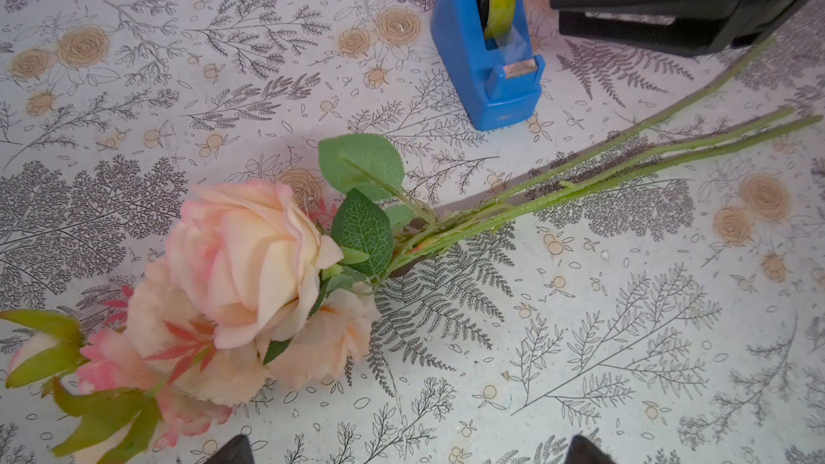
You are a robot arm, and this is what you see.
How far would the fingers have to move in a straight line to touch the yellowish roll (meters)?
0.254 meters

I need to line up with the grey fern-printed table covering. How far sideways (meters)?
Right 0.170 meters

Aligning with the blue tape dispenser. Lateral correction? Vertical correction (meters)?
Right 0.056 meters, up 0.104 meters

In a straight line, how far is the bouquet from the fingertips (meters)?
0.076 meters

